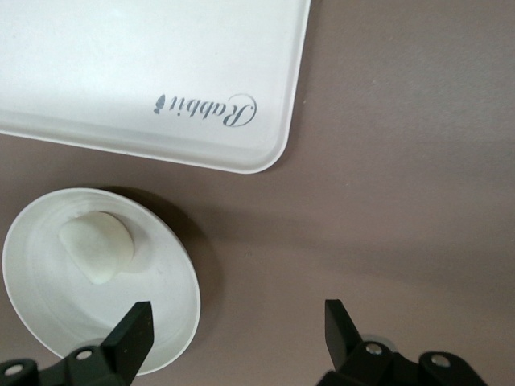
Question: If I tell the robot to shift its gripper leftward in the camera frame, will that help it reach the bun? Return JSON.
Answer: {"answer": "yes"}

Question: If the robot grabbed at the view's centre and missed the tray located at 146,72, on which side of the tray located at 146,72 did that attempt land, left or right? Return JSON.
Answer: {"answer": "right"}

